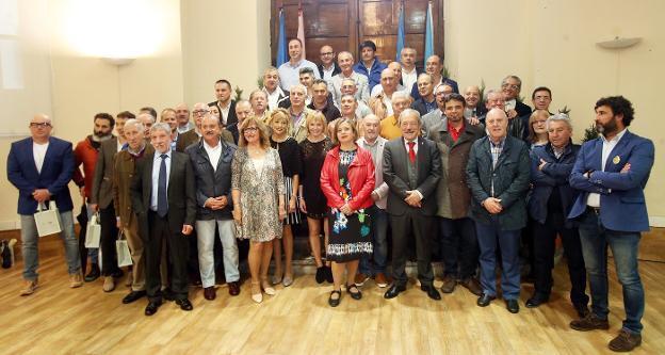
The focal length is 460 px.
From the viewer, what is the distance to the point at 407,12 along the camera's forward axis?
22.9 ft

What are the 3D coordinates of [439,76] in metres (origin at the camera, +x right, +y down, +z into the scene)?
(1.23, -1.16, 5.25)

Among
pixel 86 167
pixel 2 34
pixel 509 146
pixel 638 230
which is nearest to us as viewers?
pixel 638 230

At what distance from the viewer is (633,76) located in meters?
5.35

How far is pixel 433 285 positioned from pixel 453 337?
83 cm

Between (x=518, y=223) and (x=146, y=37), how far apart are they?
17.7 feet

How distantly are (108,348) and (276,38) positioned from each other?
5287 mm

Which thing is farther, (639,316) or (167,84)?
(167,84)

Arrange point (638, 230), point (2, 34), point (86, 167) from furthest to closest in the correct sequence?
point (2, 34) → point (86, 167) → point (638, 230)

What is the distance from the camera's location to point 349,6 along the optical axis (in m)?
7.02

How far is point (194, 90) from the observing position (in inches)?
267

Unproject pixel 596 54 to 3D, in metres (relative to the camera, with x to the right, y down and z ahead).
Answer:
(3.17, -1.47, 5.50)

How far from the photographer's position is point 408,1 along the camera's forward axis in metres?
6.95

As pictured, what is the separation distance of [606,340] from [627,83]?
140 inches

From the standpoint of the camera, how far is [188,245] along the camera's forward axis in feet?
12.8

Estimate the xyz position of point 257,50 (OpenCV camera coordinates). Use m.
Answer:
(-1.11, -1.87, 6.73)

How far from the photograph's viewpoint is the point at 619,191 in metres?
2.92

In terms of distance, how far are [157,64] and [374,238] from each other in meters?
4.20

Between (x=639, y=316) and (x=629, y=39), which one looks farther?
(x=629, y=39)

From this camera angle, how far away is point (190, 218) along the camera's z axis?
148 inches

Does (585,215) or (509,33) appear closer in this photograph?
(585,215)

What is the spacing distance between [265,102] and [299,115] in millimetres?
449

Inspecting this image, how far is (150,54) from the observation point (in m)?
6.38
